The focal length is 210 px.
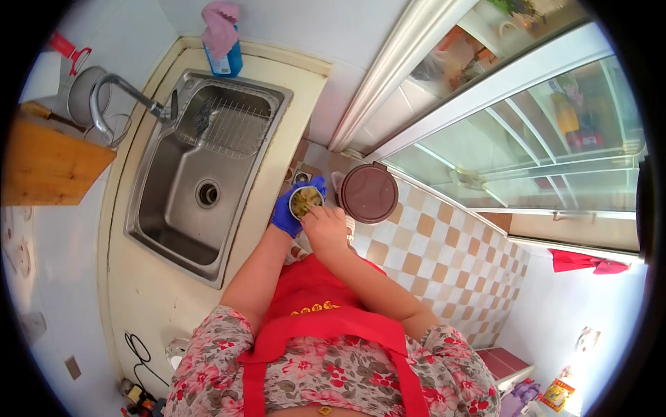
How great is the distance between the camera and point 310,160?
1341 millimetres

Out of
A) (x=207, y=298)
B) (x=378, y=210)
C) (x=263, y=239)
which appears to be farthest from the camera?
(x=378, y=210)

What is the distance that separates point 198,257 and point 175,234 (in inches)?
6.70

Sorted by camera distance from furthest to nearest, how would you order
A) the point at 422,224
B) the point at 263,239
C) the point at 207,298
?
1. the point at 422,224
2. the point at 207,298
3. the point at 263,239

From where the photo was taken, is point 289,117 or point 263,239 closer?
point 263,239

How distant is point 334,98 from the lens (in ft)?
2.403

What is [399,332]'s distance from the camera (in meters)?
0.250

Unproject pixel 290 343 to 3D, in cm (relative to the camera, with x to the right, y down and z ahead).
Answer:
(-4.6, 16.8, 23.2)

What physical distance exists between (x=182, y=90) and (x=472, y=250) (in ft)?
6.947

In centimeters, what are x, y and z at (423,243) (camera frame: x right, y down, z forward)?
(68.4, 22.9, 140.6)

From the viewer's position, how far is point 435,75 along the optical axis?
1.610 feet

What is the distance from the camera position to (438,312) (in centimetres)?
141.6

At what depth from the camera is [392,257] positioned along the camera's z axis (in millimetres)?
1386

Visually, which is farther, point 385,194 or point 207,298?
point 385,194

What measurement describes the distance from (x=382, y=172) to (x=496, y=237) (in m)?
1.474

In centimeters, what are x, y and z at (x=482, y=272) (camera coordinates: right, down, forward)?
(140.8, 55.9, 151.1)

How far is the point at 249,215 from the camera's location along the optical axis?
547 mm

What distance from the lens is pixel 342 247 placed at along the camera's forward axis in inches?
15.11

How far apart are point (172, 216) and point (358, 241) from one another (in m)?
1.071

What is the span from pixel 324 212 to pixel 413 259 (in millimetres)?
1217

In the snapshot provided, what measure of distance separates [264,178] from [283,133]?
135 millimetres

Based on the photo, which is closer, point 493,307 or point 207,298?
point 207,298

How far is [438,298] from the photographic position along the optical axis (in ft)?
4.646
